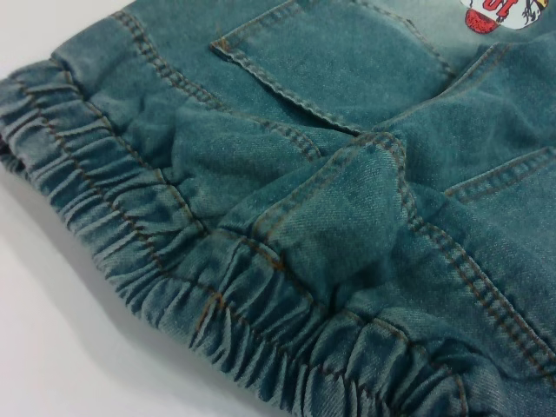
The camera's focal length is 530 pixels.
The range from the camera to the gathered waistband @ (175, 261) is 21.5 cm.
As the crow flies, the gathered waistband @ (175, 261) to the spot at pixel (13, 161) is 8.5 cm.
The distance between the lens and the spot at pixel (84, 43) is 25.4 cm.
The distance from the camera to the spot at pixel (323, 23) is 32.6 cm.
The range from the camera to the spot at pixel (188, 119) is 25.4 cm.
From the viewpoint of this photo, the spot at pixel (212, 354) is 19.8 cm away.
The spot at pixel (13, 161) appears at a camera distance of 23.1 cm.
